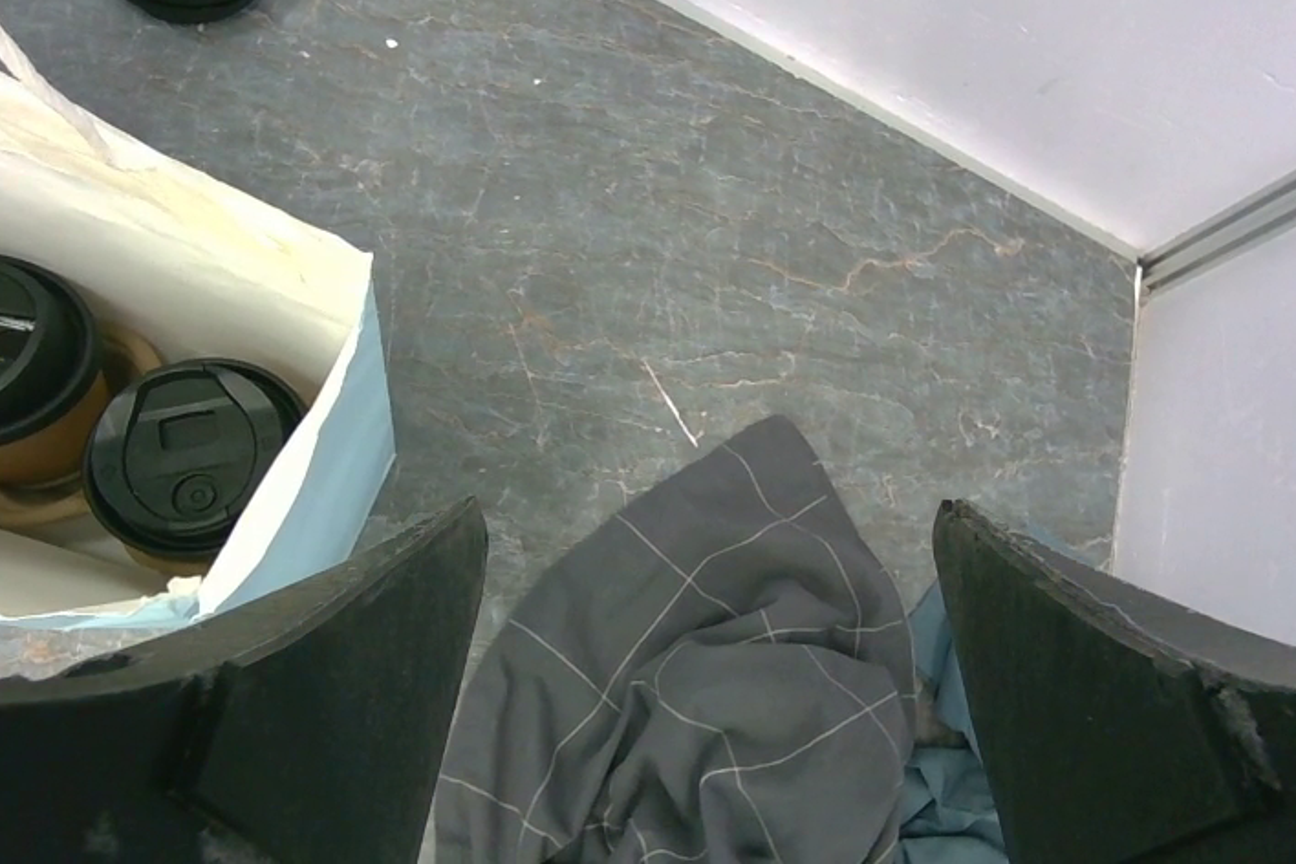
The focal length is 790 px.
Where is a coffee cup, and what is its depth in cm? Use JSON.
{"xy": [28, 396], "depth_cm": 31.1}
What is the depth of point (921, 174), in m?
0.66
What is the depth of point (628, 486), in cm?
50.5
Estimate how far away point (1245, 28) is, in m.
0.54
